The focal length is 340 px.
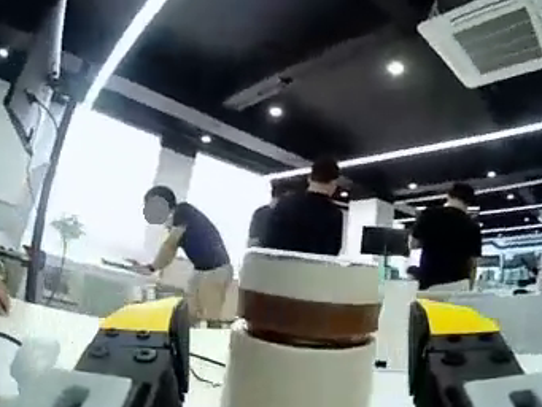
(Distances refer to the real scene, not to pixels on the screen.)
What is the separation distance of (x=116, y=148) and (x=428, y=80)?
3.90 m

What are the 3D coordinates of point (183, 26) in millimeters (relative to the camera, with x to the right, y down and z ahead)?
(-818, -1567, 2652)

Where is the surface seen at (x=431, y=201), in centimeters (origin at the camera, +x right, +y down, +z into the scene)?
(277.9, 2.1, 538.5)

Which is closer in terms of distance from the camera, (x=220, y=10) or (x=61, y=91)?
(x=61, y=91)

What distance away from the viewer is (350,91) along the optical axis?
3246 mm

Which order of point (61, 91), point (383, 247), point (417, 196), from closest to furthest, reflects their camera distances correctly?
point (61, 91), point (383, 247), point (417, 196)

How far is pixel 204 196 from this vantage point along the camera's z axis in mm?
4984

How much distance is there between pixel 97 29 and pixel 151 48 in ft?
2.05

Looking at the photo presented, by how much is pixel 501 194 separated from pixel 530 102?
2680mm

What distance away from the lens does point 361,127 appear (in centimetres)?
393.2

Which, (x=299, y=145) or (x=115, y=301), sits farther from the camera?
(x=299, y=145)

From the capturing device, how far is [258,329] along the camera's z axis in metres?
0.12

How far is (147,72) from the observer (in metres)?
3.44

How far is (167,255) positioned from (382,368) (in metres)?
2.00

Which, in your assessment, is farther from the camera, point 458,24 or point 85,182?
point 85,182

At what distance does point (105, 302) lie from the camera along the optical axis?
2.01 metres

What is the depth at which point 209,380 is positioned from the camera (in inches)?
19.92

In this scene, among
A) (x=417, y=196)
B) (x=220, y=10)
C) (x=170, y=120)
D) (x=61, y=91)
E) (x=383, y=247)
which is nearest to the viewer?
(x=61, y=91)

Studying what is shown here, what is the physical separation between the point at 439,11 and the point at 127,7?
255.9 centimetres

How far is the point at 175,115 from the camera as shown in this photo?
4.07m

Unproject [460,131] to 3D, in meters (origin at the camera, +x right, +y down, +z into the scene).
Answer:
(2.292, -0.821, 3.544)

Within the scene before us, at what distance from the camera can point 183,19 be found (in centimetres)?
256.1

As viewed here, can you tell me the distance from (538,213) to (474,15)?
515.5 centimetres
